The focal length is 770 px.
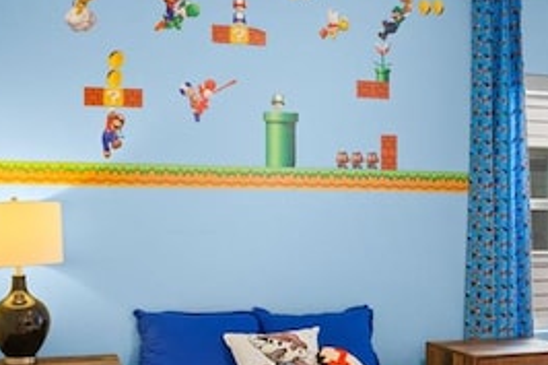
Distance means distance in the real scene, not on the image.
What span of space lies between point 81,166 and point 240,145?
0.79 m

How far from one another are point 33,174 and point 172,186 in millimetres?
655

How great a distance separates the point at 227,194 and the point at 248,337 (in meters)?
0.82

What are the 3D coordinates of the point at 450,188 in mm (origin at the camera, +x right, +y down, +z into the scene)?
(974, 37, 4250)

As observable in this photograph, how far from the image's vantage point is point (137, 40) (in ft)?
12.8

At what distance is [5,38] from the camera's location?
3.77 meters

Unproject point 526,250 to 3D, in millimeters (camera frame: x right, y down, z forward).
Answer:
(1400, 378, 4230)

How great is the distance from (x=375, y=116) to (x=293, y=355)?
1.48 metres

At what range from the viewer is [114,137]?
385 cm

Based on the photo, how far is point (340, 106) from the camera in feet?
13.6

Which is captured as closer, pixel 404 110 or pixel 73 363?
pixel 73 363

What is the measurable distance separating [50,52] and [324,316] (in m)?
1.84

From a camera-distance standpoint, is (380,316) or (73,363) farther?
(380,316)

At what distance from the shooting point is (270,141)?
402 centimetres

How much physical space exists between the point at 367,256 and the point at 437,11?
55.3 inches

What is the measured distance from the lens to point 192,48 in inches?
156

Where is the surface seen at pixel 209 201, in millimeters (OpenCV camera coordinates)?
(-326, 98, 3930)

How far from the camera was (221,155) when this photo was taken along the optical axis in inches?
156

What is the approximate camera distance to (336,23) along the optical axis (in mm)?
4158

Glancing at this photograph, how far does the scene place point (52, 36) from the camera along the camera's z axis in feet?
12.5
